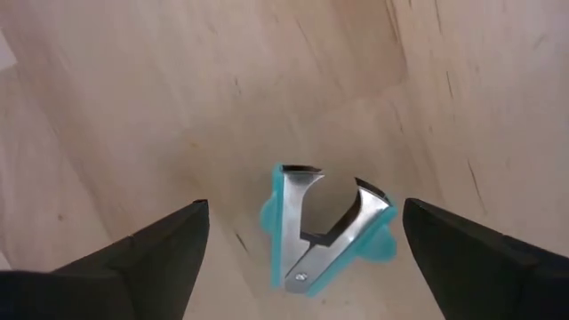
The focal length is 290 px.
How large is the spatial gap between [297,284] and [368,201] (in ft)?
0.149

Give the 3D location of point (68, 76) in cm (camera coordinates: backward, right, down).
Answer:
(-11.2, -8.3, -3.4)

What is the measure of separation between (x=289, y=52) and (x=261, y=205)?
0.203 feet

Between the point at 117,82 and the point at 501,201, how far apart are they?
16.5cm

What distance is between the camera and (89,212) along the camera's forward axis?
12.2 cm

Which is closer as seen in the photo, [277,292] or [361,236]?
[361,236]

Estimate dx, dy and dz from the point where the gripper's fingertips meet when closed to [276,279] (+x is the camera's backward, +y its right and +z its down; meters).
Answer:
(-0.007, -0.013, 0.029)

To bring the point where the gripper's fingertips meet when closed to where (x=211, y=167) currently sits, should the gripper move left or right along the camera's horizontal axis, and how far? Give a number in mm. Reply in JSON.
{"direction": "left", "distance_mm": 40}

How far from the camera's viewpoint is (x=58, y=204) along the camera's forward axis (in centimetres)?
12.1

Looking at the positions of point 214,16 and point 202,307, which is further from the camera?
point 202,307

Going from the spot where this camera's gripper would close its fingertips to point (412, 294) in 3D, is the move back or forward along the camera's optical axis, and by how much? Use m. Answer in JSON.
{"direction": "forward", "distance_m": 0.020}

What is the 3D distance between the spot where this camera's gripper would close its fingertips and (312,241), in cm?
1.1

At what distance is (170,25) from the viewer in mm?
109

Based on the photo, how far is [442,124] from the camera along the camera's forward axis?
116mm

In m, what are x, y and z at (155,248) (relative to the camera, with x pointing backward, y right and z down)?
(-0.067, -0.030, 0.020)

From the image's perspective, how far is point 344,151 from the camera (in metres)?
0.117

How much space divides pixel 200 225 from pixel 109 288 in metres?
0.041

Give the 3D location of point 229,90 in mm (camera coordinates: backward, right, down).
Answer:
(-113, -20, -28)

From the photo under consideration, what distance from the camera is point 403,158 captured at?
0.387 feet

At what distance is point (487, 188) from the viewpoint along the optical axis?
121 millimetres

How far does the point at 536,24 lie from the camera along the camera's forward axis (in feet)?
0.360

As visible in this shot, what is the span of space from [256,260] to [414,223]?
6.6cm

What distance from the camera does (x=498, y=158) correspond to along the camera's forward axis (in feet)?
0.389

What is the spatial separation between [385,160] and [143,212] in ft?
0.339
